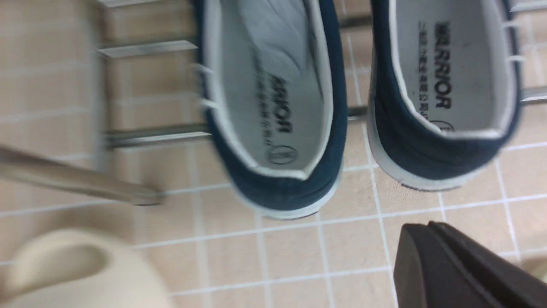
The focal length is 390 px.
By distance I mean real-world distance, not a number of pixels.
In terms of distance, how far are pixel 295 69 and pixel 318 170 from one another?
6.7 centimetres

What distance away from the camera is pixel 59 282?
30.5cm

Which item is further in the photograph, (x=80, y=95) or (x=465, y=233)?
(x=80, y=95)

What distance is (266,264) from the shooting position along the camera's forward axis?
0.313 metres

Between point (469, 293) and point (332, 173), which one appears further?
point (332, 173)

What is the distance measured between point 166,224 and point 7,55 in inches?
8.87

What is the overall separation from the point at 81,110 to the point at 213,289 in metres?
0.197

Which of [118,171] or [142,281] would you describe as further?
[118,171]

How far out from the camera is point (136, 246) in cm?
32.1

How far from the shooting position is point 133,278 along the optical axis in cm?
28.5

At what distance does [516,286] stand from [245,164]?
121mm

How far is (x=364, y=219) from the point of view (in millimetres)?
314

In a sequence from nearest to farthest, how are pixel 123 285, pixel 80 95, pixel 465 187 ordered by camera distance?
pixel 123 285
pixel 465 187
pixel 80 95

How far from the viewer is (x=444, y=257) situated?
9.6cm

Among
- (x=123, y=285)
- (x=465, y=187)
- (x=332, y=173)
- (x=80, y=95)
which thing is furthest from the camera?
(x=80, y=95)

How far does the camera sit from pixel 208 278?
31.4 cm

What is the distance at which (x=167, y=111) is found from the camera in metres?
0.341

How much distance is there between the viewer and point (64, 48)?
361mm

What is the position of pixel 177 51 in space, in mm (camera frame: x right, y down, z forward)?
(-89, -97, 351)

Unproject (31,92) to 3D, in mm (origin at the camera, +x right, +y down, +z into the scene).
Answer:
(-223, -61, 355)

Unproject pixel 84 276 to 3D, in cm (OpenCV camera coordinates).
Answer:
(-15.0, 9.2, 30.5)

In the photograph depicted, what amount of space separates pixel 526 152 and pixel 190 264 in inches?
11.34

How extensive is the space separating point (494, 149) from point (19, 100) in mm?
381
